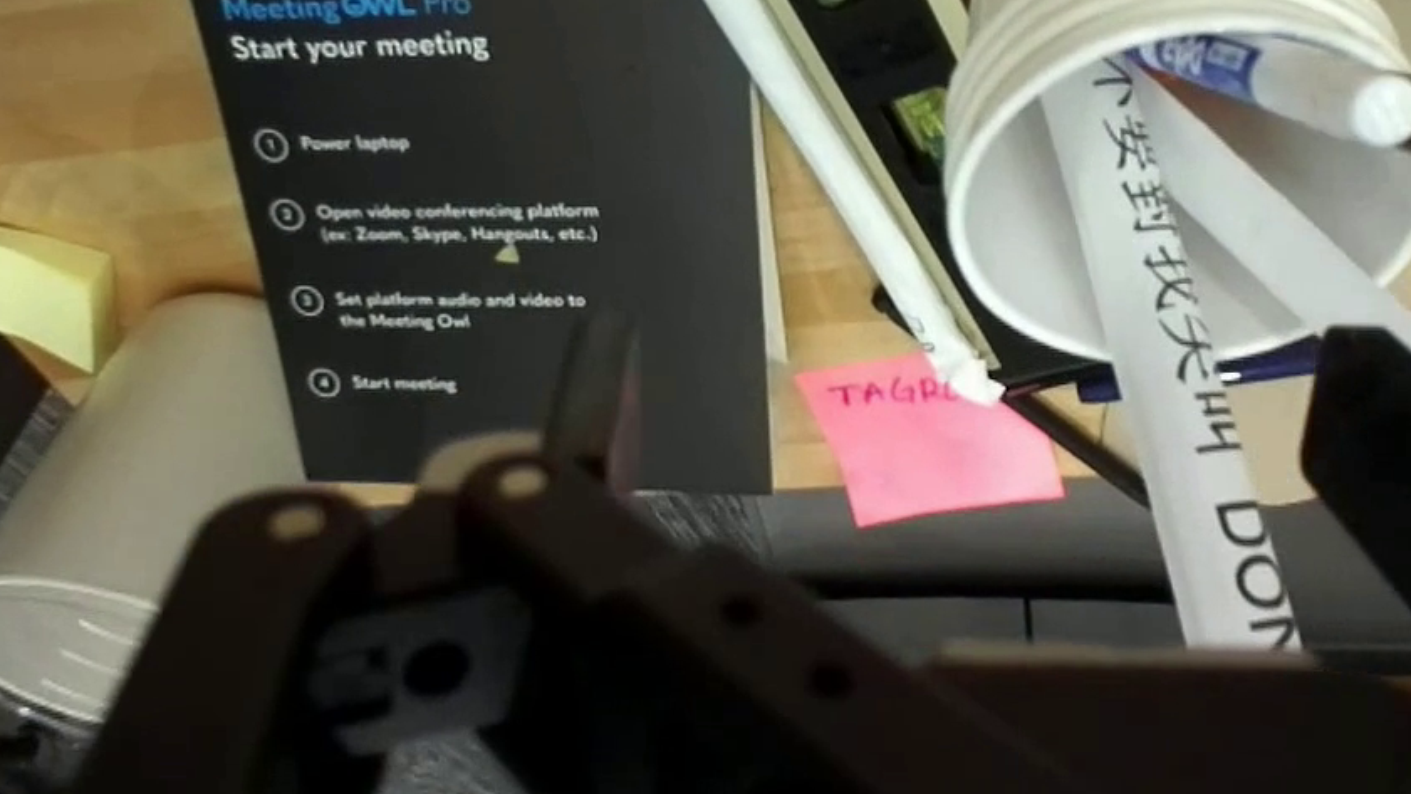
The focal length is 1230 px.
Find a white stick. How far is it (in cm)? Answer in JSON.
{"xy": [1215, 544], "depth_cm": 20.1}
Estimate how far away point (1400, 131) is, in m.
0.14
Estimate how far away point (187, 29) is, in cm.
33.6
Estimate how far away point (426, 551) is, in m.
0.11
